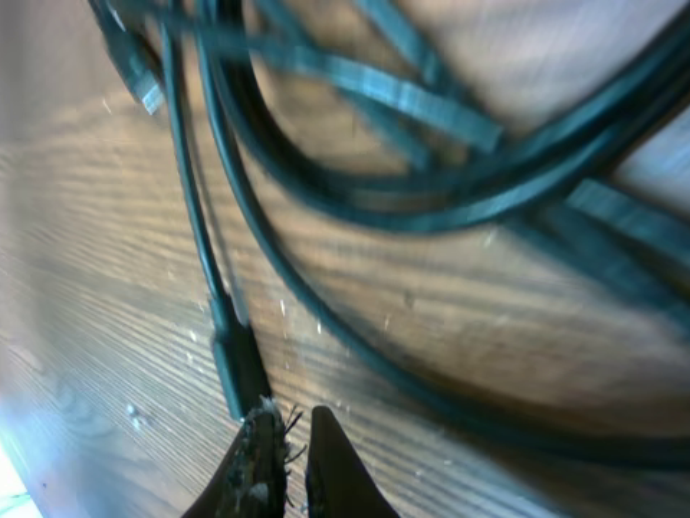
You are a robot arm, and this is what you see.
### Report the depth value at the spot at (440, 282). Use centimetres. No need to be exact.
Close to 9 centimetres.

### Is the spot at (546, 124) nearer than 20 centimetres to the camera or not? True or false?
true

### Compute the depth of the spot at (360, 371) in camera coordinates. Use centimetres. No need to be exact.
About 11 centimetres from the camera.

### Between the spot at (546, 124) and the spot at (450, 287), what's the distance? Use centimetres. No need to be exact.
Approximately 3 centimetres.

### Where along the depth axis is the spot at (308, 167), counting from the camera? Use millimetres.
104 millimetres from the camera.

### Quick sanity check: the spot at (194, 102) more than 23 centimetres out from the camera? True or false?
false

